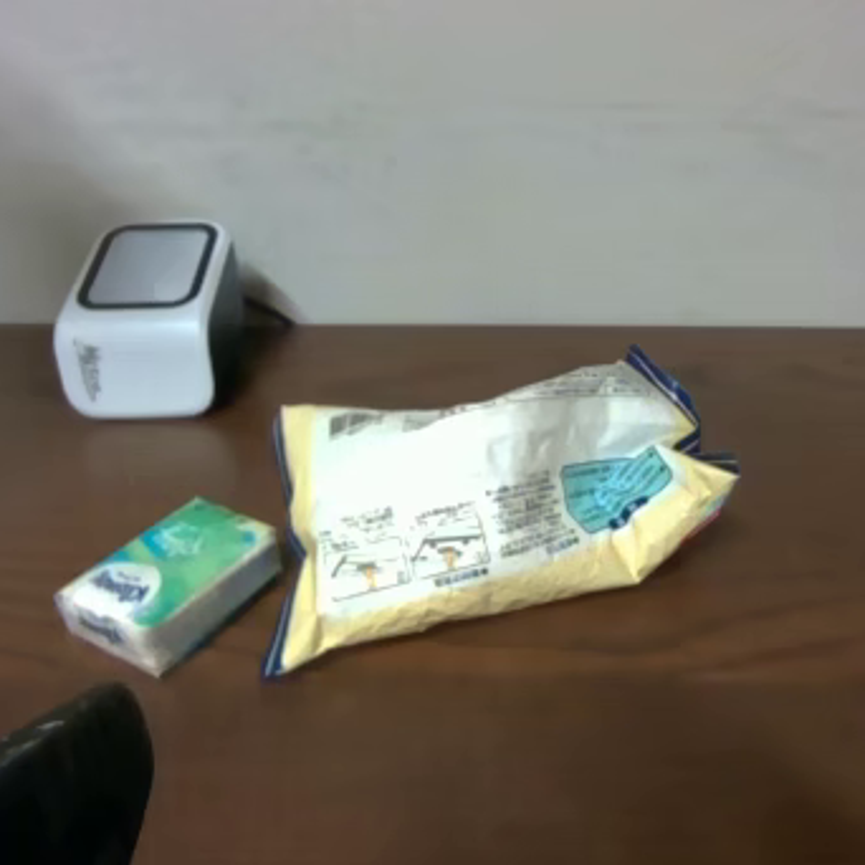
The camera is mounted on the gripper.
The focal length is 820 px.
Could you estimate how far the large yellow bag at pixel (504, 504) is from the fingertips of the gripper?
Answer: 238 mm
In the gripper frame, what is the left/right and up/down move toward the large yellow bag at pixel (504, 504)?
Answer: left 20 mm; down 86 mm
